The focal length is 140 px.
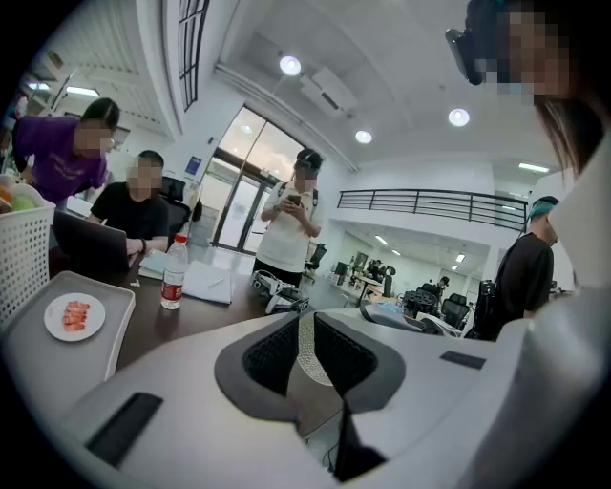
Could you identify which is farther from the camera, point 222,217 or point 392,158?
point 392,158

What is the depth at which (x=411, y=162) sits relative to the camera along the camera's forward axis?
3763 mm

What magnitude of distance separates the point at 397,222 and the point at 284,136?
458.9 cm

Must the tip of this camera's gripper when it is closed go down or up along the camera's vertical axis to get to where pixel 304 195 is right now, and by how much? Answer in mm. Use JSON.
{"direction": "up", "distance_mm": 379}

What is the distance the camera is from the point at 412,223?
3476mm

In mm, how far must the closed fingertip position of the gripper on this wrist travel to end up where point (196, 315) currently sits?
450

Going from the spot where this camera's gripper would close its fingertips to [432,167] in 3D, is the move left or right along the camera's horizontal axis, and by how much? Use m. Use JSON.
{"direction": "right", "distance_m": 3.750}

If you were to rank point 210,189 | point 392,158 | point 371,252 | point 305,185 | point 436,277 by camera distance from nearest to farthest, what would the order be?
point 305,185 < point 210,189 < point 436,277 < point 392,158 < point 371,252

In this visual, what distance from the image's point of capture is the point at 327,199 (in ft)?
17.601

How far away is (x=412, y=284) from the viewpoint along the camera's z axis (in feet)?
13.731

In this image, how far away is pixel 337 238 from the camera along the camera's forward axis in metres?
5.972

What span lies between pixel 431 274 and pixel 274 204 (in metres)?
5.385

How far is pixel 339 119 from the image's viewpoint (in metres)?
3.946

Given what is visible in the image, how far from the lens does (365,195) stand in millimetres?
4885

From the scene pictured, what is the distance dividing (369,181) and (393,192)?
1093mm

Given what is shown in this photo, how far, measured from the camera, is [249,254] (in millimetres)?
4344

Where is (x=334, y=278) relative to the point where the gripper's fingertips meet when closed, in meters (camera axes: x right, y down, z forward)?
(1.077, 1.432, 5.455)

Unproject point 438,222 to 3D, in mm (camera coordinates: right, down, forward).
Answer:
(3402, -494, 2955)

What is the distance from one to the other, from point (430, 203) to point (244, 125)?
576.5 centimetres

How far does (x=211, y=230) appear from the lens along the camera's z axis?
343.3cm

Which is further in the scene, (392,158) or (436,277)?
(392,158)

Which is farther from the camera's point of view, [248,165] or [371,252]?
[371,252]

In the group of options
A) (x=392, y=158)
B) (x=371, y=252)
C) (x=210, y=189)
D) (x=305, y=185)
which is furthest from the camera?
(x=371, y=252)

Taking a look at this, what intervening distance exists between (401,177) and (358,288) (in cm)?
387.6

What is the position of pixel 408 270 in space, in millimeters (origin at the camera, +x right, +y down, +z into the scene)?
(3577, 1056, 4457)

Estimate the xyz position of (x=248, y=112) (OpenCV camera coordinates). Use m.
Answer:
(-1.784, -3.932, 3.332)

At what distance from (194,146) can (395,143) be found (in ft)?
19.158
